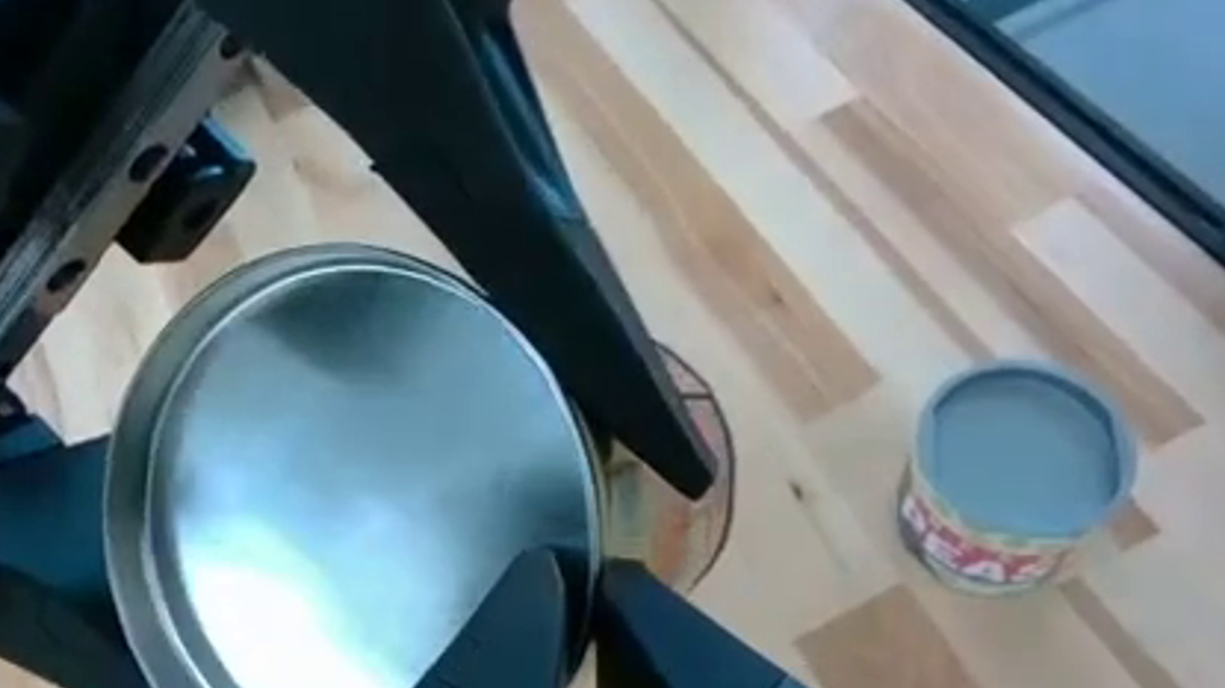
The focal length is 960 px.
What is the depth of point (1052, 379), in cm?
31.8
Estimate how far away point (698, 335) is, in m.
0.416
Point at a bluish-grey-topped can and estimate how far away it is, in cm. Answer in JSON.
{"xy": [1019, 473], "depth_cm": 30.7}
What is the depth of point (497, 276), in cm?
10.5
